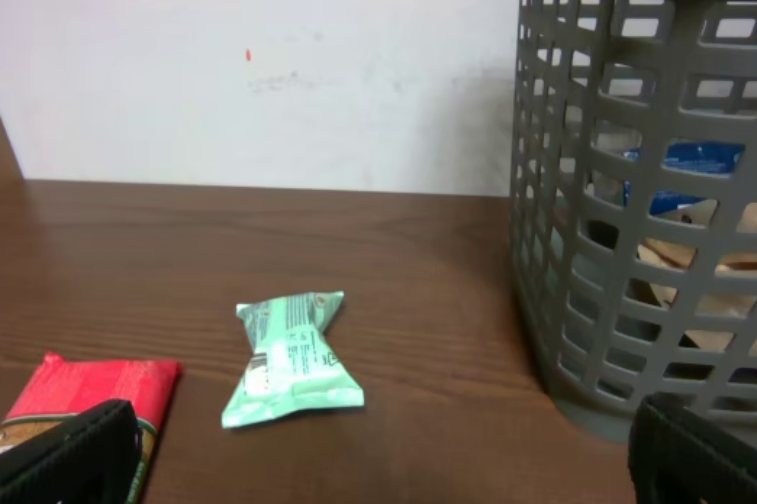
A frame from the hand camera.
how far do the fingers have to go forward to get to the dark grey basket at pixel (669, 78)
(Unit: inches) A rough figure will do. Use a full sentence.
For the fingertips to be even with the dark grey basket at pixel (669, 78), the arm must advance 4 inches.
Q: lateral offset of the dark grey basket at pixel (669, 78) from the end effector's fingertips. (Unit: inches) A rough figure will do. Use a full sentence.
Measured left/right from the fingertips, the dark grey basket at pixel (669, 78) sits 4 inches right.
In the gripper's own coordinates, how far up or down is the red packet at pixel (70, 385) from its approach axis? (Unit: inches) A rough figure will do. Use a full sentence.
For the arm to point straight at the red packet at pixel (70, 385), its up/down shift in gripper coordinates is 5 inches down.
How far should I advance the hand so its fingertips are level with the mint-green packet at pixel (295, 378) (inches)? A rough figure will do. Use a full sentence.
The remaining forward travel before the fingers are even with the mint-green packet at pixel (295, 378) is 6 inches.
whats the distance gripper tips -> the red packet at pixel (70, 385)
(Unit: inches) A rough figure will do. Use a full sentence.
From the fingertips, the distance to the red packet at pixel (70, 385) comes to 11 inches.
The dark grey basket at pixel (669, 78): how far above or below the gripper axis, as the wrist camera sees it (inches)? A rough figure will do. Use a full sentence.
Looking through the wrist camera, the vertical separation between the gripper's forward line and the dark grey basket at pixel (669, 78) is 2 inches up.
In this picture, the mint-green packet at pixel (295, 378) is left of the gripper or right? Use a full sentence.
Horizontally, the mint-green packet at pixel (295, 378) is offset from the gripper to the left.
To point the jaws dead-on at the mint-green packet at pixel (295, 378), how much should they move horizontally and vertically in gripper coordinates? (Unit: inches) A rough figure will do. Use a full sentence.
Aligning the claw with the mint-green packet at pixel (295, 378) in the end effector's frame takes 2 inches left and 5 inches down.
